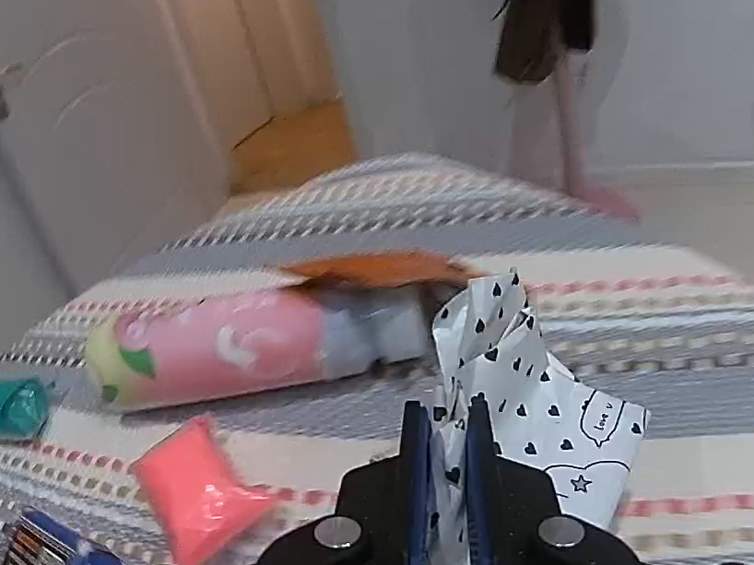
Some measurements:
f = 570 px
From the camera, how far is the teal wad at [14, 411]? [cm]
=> 25.6 centimeters
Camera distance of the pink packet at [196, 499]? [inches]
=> 7.8 inches
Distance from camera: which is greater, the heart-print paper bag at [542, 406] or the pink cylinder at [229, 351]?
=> The pink cylinder
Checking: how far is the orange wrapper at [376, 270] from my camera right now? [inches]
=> 9.3 inches
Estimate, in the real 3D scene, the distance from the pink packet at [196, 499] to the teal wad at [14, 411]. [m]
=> 0.167 meters
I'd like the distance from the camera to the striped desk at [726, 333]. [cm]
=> 24.0 centimeters
